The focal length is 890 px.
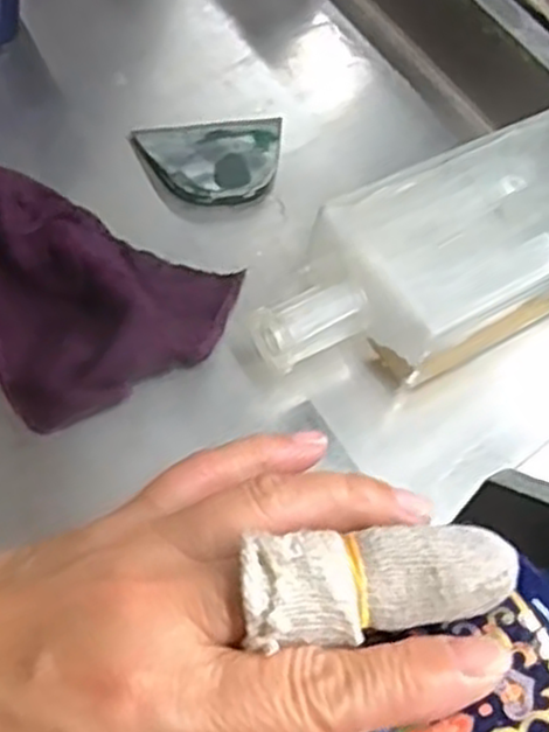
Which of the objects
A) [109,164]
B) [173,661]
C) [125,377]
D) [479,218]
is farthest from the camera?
[109,164]

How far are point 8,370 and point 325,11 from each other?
0.34 meters

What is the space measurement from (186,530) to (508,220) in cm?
26.9

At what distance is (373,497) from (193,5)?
0.43m

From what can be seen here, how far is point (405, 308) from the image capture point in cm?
40.8

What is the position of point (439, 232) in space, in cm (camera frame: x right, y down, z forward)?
(7.9, -6.4, 42.4)

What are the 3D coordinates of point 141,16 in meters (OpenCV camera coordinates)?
(-0.084, -0.221, 0.551)

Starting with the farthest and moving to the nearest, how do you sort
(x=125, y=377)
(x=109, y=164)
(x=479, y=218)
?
(x=109, y=164)
(x=479, y=218)
(x=125, y=377)

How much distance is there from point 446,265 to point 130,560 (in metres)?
0.25

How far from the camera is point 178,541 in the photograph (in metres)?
0.23

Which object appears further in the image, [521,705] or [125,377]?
[125,377]

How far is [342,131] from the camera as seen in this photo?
524mm

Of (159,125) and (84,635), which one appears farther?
(159,125)

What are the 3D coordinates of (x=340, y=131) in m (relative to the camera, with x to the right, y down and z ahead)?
(0.039, -0.141, 0.524)

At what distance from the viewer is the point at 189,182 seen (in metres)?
0.47

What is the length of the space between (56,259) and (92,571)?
23.5 centimetres

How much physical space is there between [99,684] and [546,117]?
394mm

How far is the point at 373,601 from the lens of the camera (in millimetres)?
211

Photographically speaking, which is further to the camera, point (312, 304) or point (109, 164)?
point (109, 164)

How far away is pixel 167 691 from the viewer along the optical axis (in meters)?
0.20

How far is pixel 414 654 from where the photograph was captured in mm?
212

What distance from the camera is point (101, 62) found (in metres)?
0.52

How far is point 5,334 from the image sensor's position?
16.00 inches
